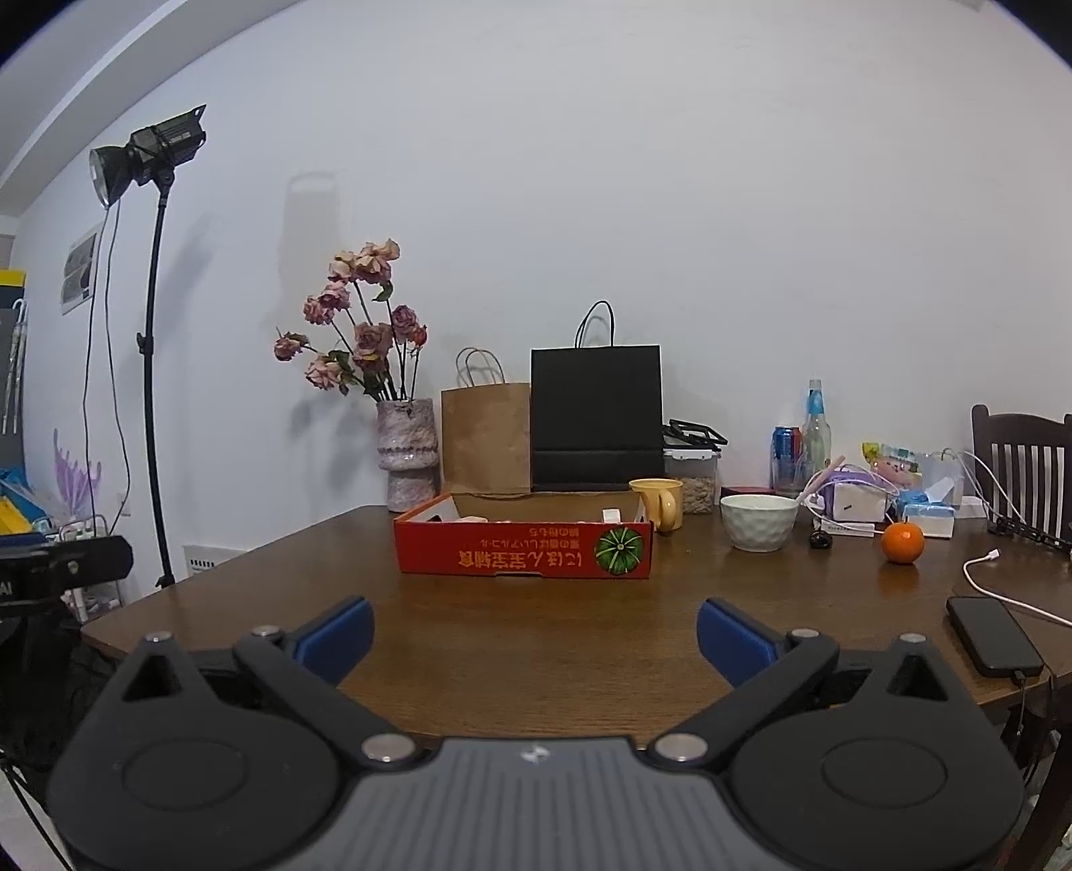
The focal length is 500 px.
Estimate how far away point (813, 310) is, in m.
0.93
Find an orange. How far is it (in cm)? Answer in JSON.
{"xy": [902, 539], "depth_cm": 53.9}
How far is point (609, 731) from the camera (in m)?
0.30
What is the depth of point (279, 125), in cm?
108.0
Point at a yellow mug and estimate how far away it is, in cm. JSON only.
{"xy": [668, 515], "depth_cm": 77.2}
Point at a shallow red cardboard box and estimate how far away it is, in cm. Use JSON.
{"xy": [534, 533], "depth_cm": 60.2}
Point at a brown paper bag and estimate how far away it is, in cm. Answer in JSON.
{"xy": [486, 419], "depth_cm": 103.9}
